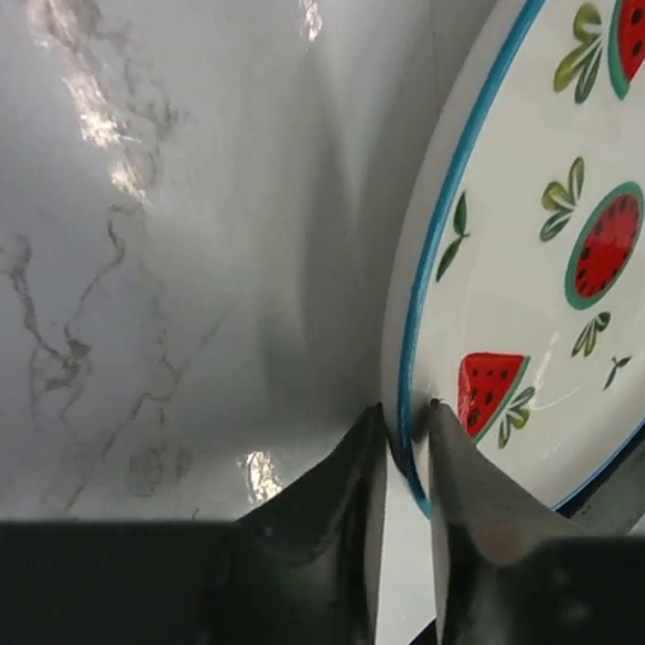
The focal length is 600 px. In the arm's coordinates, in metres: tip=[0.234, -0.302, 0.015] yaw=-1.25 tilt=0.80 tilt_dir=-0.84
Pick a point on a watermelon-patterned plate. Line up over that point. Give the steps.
Watermelon-patterned plate: pixel (624, 116)
Spot straight below the gripper: (404, 417)
Error right in the picture ≈ 0.076 m
Error up in the picture ≈ 0.061 m
Picture right, in the arm's axes = (cos(yaw), sin(yaw)) = (cos(-1.25), sin(-1.25)) = (0.315, -0.949)
Picture up, in the arm's axes = (-sin(yaw), cos(yaw)) = (0.949, 0.315)
Move = error right × picture right + error up × picture up = 0.076 × (0.315, -0.949) + 0.061 × (0.949, 0.315) = (0.082, -0.053) m
Target = tip + move = (0.234, -0.302) + (0.082, -0.053) = (0.316, -0.355) m
Length of the move = √(0.082² + (-0.053)²) = 0.098 m
Lined up before moving (within 0.02 m)? 0.098 ≥ 0.02, so no
